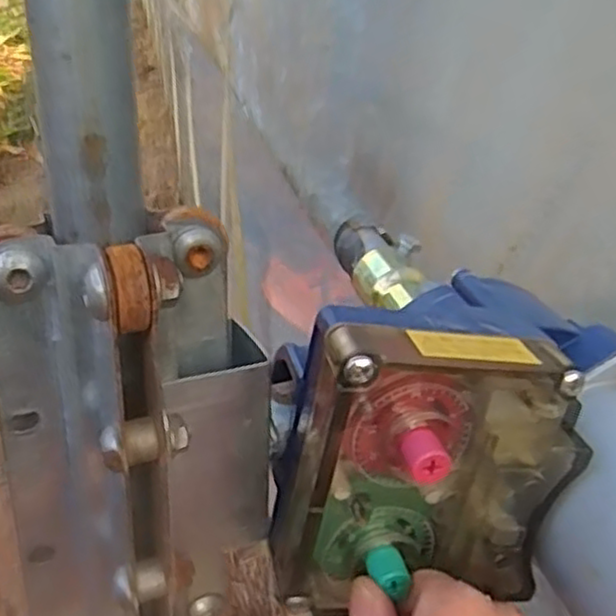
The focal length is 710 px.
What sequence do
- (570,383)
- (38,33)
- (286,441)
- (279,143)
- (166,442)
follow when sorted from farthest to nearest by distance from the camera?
1. (279,143)
2. (286,441)
3. (570,383)
4. (166,442)
5. (38,33)

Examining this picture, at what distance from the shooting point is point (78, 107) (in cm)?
16.4

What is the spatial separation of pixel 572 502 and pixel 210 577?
0.422 ft

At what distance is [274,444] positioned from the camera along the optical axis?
234 mm

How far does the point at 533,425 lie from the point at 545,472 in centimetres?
1.4

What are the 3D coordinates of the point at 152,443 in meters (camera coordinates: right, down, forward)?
(-0.042, 0.037, 0.191)

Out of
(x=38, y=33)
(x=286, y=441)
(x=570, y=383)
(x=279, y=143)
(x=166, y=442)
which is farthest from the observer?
(x=279, y=143)

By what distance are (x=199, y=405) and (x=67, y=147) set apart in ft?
0.273

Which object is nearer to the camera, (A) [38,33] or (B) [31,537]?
(A) [38,33]

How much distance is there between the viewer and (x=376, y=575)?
0.213m

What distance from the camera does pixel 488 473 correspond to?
0.215 meters

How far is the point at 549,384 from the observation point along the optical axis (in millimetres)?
208

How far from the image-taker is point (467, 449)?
216mm

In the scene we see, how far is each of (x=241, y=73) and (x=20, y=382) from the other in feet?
2.330

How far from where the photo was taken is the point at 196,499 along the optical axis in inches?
8.83

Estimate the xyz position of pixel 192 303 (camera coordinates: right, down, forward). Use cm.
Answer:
(-3.4, -0.1, 20.6)

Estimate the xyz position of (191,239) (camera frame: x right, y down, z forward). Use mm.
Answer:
(-33, -19, 195)

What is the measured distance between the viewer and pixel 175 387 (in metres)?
0.203

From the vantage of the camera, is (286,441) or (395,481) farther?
(286,441)

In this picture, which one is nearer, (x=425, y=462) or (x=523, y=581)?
(x=425, y=462)

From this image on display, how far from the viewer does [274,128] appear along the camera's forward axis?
639 millimetres

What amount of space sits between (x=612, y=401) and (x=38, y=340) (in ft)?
0.579

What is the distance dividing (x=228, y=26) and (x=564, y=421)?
0.821m
